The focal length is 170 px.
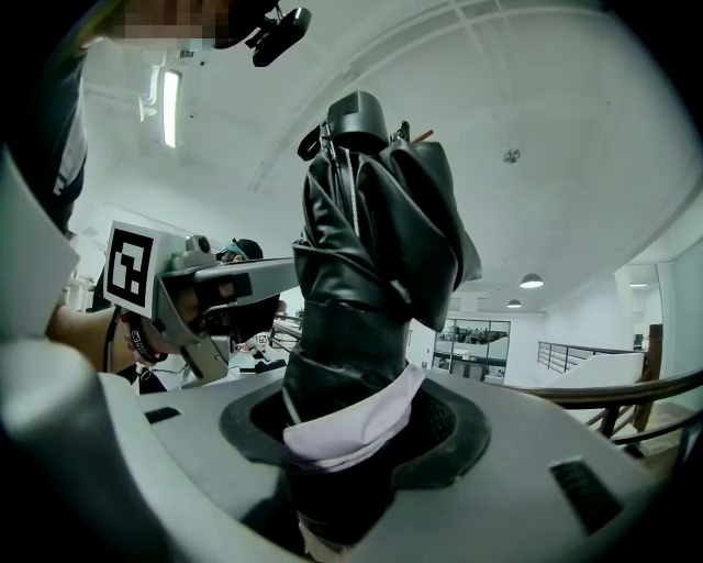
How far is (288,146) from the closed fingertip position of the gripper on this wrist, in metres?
2.789

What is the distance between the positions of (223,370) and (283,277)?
11.3 cm

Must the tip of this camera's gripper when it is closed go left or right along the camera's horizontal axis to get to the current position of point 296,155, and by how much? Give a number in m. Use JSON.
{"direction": "left", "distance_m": 0.835}

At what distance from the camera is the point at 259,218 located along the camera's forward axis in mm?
3392

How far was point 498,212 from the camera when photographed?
7.526 ft

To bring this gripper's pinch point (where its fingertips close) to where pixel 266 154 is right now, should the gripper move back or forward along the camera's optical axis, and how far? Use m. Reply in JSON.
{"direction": "forward", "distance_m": 1.878}

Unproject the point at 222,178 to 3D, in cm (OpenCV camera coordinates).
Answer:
(-243.9, -191.7, 232.5)

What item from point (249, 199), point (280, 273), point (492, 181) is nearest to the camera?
point (280, 273)

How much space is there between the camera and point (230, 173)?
7.338ft

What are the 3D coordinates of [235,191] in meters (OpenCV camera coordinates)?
(-2.375, -1.809, 2.703)

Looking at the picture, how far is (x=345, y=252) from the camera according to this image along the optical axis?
7.1 cm

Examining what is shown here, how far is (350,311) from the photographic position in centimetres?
6.8

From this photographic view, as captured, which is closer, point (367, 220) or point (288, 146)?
point (367, 220)

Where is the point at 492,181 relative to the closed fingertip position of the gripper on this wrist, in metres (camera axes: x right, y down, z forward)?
(2.089, -1.535, 1.707)

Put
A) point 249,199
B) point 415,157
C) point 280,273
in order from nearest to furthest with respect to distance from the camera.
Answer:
point 415,157
point 280,273
point 249,199

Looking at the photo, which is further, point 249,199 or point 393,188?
point 249,199

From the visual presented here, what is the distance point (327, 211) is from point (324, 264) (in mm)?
25

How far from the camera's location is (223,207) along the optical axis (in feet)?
9.568

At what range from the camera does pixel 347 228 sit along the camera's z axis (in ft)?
0.236

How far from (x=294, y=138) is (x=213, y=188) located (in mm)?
2128

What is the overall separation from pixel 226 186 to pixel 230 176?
12.84 inches

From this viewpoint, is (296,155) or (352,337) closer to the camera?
(352,337)

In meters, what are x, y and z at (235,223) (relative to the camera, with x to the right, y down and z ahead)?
(-2.701, -1.324, 3.239)

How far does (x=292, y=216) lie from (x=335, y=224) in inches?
159.05

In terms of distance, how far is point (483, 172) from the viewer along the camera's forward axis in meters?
1.722

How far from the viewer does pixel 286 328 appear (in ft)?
5.884
